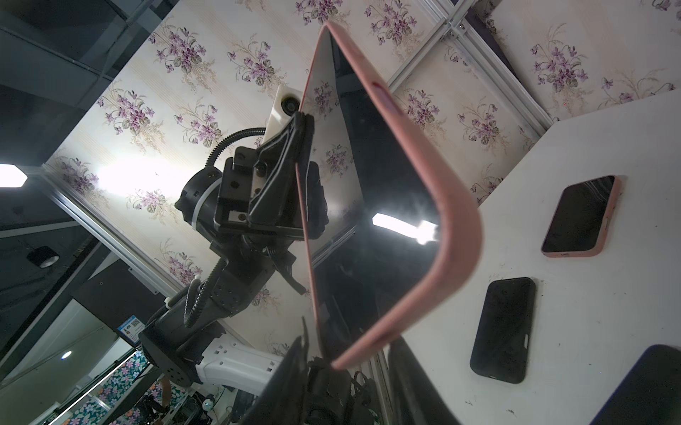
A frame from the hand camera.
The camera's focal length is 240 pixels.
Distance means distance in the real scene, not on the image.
The direct distance between the point at (607, 223) and the point at (584, 295) works out to 114 mm.
The point at (228, 169) is at a depth of 226 mm.
The scene depth at the point at (598, 62) is 499 mm.
Ranking the point at (607, 223) and the point at (291, 323) by depth, the farther comes out as the point at (291, 323).
The picture puts the point at (584, 295) at a depth of 306 mm.
The camera sees the point at (199, 83) at a depth of 645 mm.
